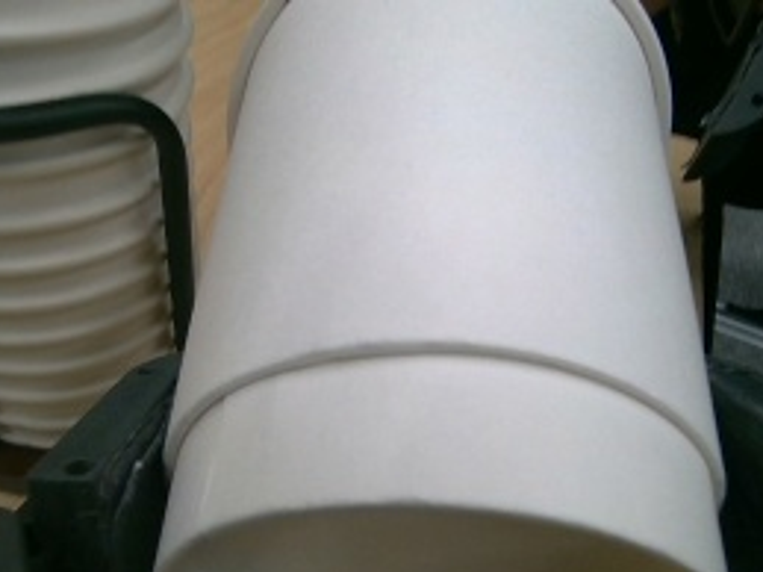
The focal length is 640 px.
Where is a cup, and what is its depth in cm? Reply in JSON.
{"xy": [434, 296], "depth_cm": 5.9}
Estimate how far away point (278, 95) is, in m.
0.082
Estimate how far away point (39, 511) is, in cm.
6.6
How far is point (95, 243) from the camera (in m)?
0.152
